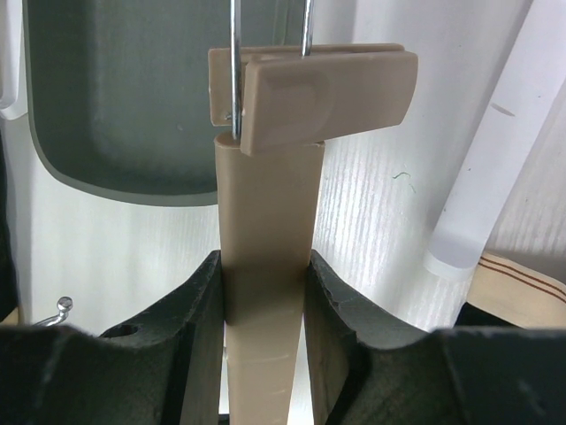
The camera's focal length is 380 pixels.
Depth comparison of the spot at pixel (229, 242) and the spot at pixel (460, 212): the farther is the spot at pixel (460, 212).
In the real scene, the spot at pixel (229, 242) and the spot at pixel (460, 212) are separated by 16.2cm, point to point.
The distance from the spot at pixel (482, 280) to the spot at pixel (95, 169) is 32.4cm.
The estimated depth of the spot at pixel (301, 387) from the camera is 30.8cm.
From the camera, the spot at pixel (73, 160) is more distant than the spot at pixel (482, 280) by 10.8cm.
